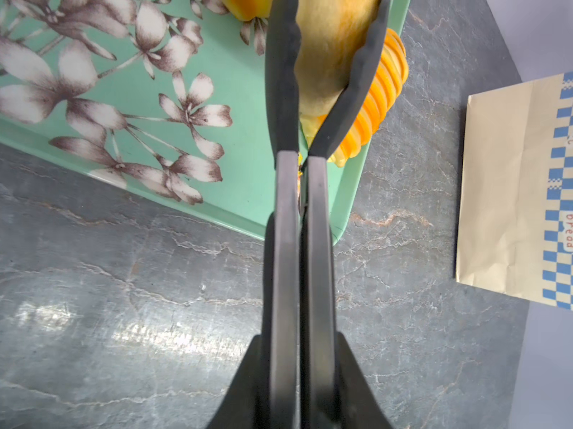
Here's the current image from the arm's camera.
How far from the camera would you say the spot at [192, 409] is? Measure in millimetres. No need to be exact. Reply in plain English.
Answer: That's 197 mm.
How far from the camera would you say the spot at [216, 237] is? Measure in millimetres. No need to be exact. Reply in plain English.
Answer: That's 200 mm.
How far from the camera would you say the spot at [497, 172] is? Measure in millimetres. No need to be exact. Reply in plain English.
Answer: That's 332 mm.
